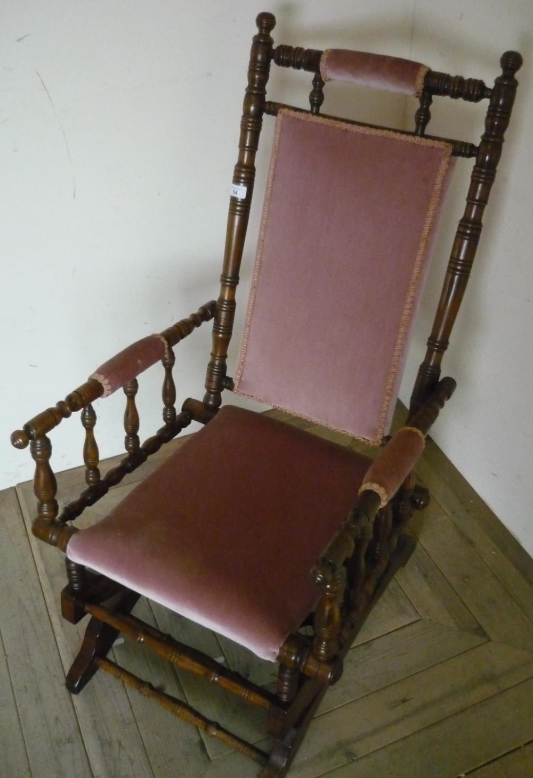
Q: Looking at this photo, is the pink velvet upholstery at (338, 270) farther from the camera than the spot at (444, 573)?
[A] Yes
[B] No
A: [B] No
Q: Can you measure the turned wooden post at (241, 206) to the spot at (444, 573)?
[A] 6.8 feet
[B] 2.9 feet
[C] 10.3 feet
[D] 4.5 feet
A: [B] 2.9 feet
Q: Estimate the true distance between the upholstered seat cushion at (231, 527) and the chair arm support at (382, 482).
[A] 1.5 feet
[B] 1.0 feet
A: [B] 1.0 feet
